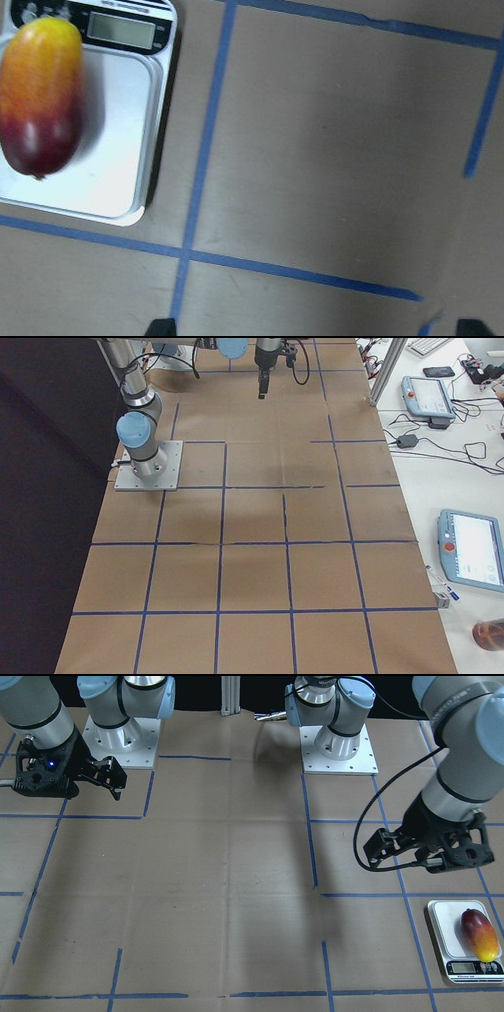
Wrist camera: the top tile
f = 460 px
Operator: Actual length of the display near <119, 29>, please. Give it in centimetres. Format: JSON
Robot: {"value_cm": 5.6}
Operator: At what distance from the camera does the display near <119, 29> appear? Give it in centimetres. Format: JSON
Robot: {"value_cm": 38.4}
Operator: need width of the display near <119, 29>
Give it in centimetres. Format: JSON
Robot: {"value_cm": 2.2}
